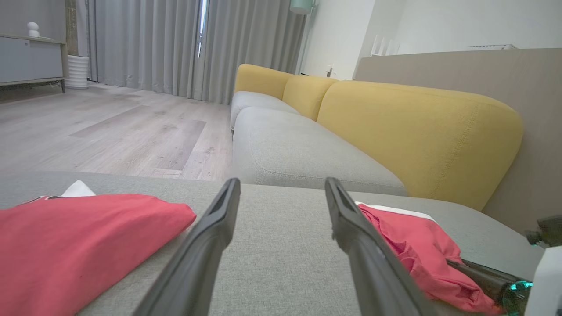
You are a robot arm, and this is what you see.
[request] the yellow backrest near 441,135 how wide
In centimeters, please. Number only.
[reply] 41.0
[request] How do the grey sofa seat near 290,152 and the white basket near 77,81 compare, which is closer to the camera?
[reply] grey sofa seat
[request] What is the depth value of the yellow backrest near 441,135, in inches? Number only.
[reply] 27.7
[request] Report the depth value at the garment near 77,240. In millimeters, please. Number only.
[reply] 165
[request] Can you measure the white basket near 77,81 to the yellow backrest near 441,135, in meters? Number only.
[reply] 3.381
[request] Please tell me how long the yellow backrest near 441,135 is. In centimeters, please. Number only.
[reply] 111.3
